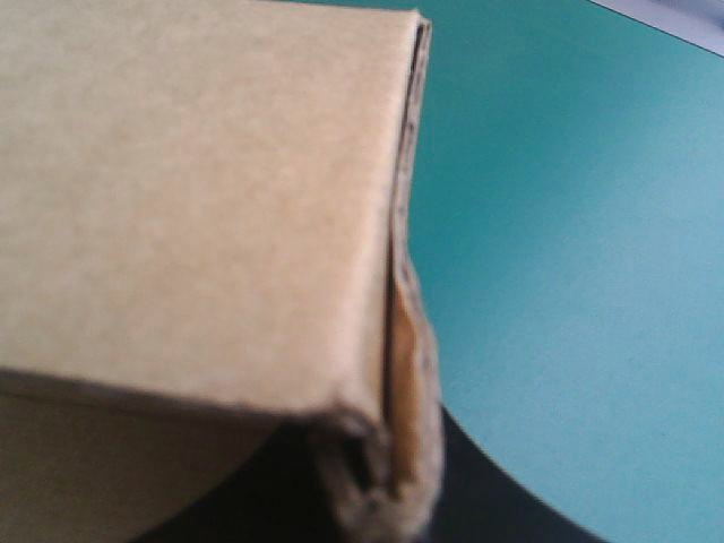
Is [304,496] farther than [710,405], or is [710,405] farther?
[710,405]

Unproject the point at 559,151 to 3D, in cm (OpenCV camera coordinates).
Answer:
(12.2, -5.8, 34.5)

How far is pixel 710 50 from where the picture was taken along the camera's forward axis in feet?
1.321

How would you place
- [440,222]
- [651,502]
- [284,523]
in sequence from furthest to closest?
[440,222] → [651,502] → [284,523]

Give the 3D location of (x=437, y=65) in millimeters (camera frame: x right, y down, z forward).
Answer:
(54, -126, 393)

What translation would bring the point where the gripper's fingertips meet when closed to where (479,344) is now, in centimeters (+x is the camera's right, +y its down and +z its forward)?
(5.6, 1.6, 14.7)

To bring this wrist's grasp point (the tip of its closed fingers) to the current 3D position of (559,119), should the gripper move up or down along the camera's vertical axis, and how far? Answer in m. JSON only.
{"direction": "up", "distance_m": 0.113}

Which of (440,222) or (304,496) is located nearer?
(304,496)

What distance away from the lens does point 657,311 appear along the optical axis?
280 mm

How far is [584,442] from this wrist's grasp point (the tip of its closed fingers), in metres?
0.163

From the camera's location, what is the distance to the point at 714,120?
360 mm

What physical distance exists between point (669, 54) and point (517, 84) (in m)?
0.117

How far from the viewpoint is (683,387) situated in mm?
257

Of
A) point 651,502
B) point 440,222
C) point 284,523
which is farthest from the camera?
point 440,222

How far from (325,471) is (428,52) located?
36.9 centimetres

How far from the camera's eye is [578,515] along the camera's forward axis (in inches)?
8.91

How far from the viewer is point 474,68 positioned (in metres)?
0.391

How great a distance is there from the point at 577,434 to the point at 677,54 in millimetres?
297

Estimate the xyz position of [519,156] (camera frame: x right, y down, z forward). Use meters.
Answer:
(0.097, -0.054, 0.342)

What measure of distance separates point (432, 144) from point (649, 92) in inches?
6.15

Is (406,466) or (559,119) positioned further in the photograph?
(559,119)

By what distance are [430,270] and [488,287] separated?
31mm

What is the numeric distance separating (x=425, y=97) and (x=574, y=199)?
0.118 m

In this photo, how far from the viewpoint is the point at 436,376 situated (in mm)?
243

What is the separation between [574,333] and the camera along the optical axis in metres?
0.273

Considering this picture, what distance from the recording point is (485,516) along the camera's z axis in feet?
0.212

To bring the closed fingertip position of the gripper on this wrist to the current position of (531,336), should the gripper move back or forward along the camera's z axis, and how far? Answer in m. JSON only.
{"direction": "forward", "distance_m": 0.150}
